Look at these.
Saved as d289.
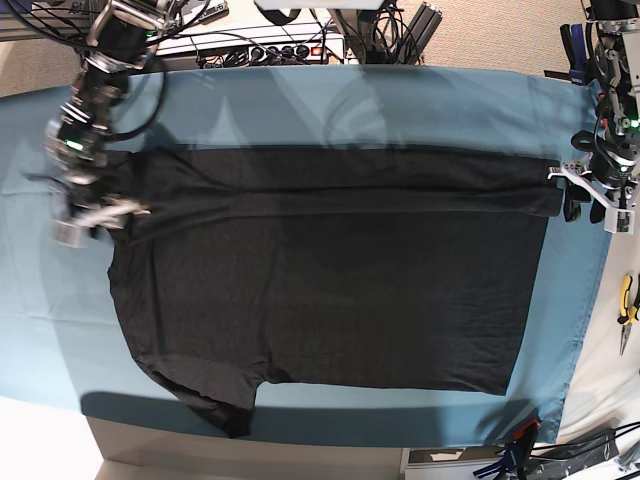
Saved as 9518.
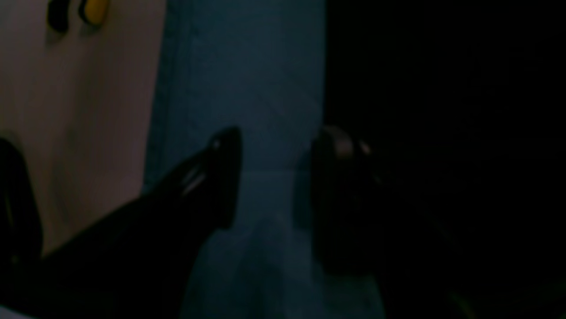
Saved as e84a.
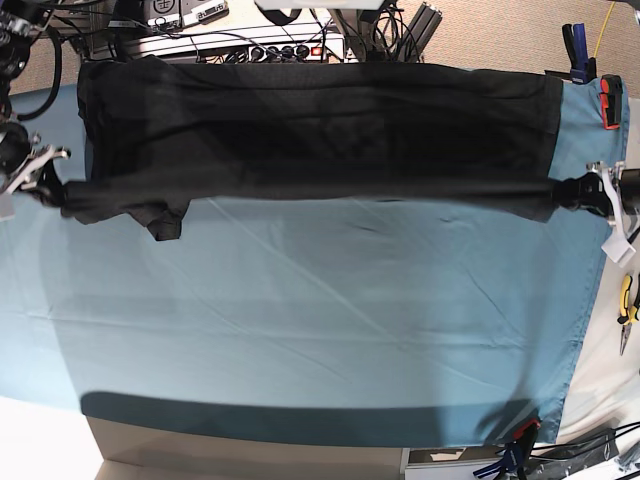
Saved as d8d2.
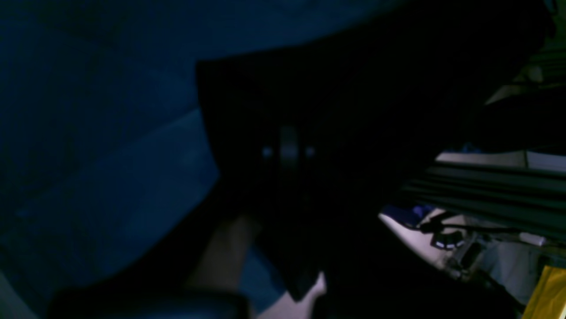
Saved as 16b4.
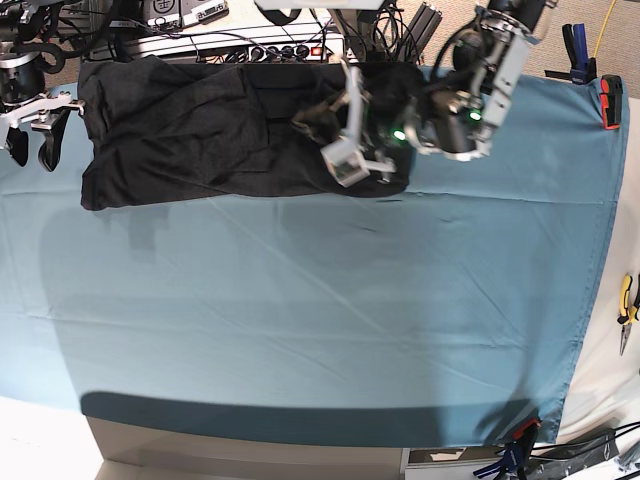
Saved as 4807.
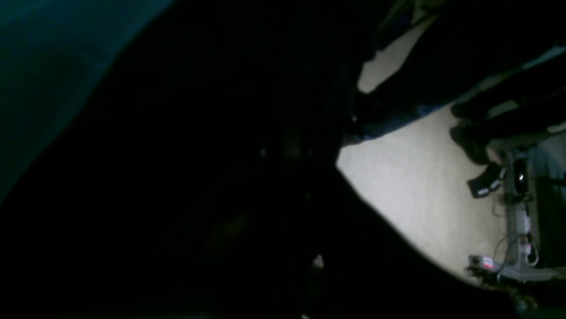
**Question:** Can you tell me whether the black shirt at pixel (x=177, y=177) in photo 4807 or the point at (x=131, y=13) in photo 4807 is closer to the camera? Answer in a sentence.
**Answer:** That would be the black shirt at pixel (x=177, y=177) in photo 4807.

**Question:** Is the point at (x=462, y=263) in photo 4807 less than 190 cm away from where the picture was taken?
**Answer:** Yes

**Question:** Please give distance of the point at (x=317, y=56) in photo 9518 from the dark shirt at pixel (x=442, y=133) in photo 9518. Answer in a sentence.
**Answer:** The distance is about 10.4 cm.

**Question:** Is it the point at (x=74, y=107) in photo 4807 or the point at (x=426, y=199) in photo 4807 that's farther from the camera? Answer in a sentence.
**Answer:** The farther one is the point at (x=426, y=199) in photo 4807.

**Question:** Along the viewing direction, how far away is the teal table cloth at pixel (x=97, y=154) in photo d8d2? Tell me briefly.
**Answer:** Roughly 14.8 cm.

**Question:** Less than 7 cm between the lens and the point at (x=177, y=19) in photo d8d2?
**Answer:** No

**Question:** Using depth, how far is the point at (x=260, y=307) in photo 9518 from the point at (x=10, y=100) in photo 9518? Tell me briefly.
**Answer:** Around 25.4 cm, point to point.

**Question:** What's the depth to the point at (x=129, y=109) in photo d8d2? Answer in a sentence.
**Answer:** I'd estimate 15.4 cm.

